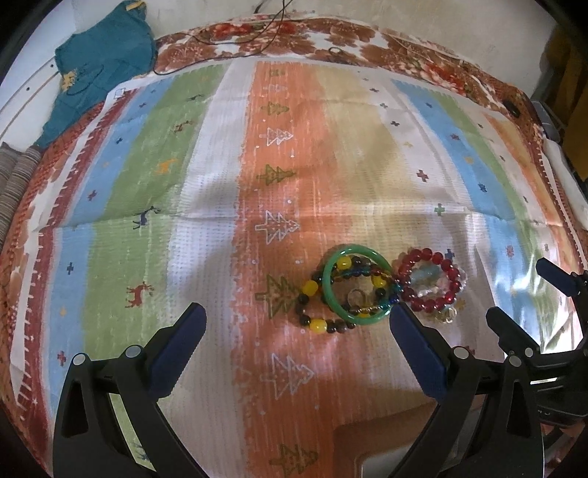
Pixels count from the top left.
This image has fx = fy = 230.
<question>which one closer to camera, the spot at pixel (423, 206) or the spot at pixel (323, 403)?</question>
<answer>The spot at pixel (323, 403) is nearer.</answer>
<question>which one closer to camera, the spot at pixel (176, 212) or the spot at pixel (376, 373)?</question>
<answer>The spot at pixel (376, 373) is nearer.</answer>
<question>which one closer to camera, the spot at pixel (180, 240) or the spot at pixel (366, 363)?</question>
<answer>The spot at pixel (366, 363) is nearer.</answer>
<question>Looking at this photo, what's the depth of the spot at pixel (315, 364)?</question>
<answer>Around 164 millimeters.</answer>
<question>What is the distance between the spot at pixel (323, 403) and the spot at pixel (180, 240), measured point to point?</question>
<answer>About 195 millimeters.</answer>
